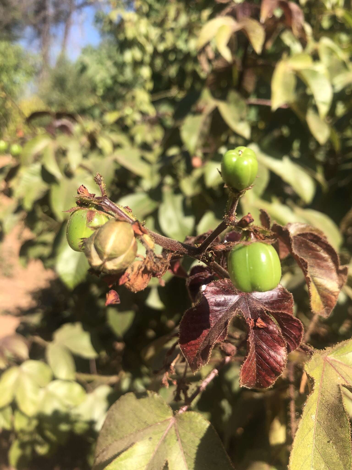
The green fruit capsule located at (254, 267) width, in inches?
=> about 0.5 in
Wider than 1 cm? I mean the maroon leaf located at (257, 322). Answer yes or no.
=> yes
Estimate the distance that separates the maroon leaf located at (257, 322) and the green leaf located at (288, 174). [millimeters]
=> about 116 mm
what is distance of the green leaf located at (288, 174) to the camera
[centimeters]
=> about 19.6 cm
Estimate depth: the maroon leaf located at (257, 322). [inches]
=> about 3.8 in
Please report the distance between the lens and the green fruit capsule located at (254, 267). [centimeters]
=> about 8.7 cm
